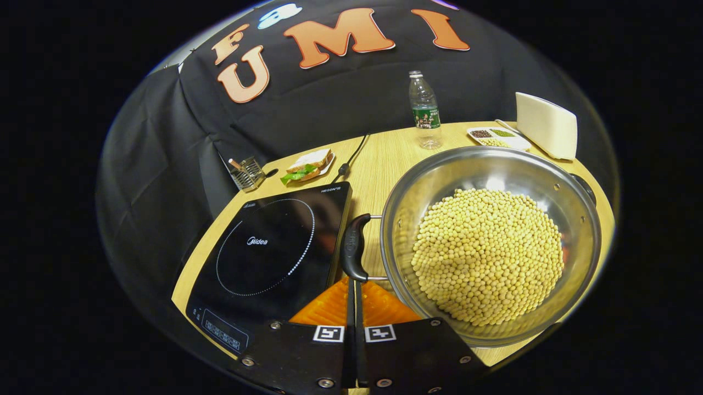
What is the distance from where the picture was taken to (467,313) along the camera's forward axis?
4.33 inches

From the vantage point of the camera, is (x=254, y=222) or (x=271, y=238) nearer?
(x=271, y=238)

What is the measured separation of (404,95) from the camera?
498 millimetres

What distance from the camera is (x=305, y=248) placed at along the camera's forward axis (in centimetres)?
19.6

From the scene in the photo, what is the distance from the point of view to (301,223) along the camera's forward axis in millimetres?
232

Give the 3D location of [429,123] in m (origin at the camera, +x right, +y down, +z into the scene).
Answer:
(0.173, -0.201, 0.336)

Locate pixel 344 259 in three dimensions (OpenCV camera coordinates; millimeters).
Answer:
(-7, 54, 139)

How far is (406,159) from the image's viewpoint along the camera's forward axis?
1.248 feet

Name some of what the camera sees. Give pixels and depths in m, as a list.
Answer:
- cooktop (269, 252): 0.204 m

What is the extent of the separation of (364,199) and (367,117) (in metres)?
0.448

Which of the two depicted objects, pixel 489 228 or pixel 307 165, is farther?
pixel 307 165

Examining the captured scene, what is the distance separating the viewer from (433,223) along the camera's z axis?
0.682 feet

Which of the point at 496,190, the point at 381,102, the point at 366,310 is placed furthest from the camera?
the point at 381,102

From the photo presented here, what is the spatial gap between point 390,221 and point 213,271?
28.6 centimetres

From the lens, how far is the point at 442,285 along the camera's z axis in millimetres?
145

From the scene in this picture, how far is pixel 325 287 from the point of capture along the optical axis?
0.150 meters

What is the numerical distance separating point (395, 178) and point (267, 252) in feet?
0.889

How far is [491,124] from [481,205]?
19.51 inches
